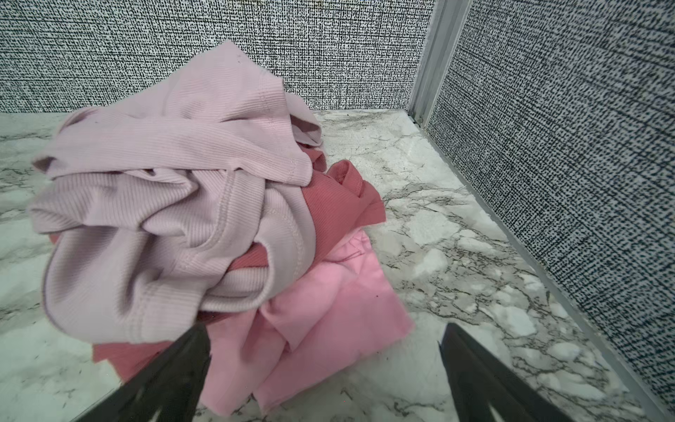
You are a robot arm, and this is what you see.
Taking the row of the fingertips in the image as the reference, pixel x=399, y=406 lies below it.
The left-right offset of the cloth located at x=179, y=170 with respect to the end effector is 8.4cm to the left.
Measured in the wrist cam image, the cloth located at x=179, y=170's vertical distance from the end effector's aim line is 4.1cm up.
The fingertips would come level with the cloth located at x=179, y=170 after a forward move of 7.0cm.
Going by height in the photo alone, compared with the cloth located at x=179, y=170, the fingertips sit lower.
